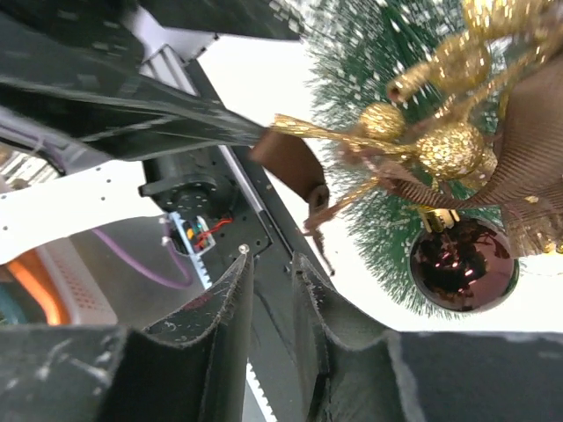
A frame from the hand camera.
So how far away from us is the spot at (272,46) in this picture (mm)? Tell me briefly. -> From the viewpoint of this photo, the spot at (272,46) is 514mm away.
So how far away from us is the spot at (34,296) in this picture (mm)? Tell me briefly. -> From the viewpoint of this photo, the spot at (34,296) is 391mm away.
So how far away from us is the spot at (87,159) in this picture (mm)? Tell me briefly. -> From the viewpoint of this photo, the spot at (87,159) is 604mm away.
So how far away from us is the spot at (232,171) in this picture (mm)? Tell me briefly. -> From the viewpoint of this photo, the spot at (232,171) is 497mm away.
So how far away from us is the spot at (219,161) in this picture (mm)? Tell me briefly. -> From the viewpoint of this photo, the spot at (219,161) is 510mm away.
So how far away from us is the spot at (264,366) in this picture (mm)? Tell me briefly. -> From the viewpoint of this photo, the spot at (264,366) is 423mm away.
